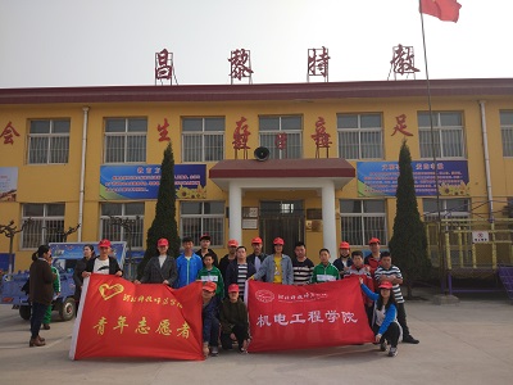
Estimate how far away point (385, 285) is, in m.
6.109
